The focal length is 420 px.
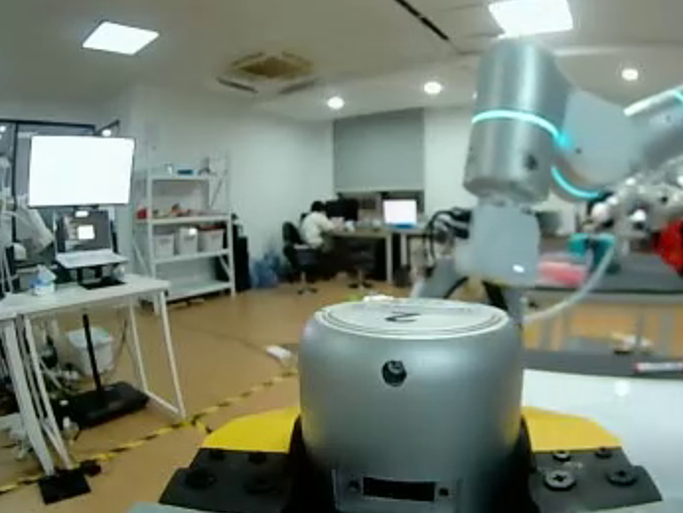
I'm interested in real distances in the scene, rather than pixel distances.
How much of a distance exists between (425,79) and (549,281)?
349.8 cm

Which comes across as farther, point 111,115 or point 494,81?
point 111,115

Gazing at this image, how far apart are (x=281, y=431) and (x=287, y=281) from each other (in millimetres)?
5742

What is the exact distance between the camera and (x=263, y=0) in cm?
266.5

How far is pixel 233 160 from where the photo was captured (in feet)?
17.074

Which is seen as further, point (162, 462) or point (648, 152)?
point (162, 462)

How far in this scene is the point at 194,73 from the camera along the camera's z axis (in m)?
4.168

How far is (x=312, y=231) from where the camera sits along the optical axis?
221.41 inches

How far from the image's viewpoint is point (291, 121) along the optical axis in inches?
228.15

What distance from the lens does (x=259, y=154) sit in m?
5.487

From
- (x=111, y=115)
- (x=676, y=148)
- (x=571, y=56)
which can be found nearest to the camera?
(x=676, y=148)

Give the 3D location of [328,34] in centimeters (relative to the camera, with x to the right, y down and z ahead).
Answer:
(-17.9, -194.8, 334.2)

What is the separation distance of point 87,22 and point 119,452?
3.103 m

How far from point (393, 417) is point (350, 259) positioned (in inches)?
221.10

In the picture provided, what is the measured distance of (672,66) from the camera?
2949 millimetres

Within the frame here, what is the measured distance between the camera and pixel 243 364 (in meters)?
2.848

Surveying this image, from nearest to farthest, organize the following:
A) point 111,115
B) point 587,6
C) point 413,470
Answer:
point 413,470
point 587,6
point 111,115

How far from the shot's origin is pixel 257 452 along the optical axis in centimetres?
8.3

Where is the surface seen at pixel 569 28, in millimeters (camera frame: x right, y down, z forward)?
(1875, -1962, 2792)

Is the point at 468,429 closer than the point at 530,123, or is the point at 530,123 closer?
the point at 468,429

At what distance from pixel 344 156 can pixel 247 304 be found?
105.71 inches

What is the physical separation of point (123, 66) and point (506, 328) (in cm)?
470.7

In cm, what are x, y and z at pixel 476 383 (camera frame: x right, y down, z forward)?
(2.5, 2.4, 7.4)
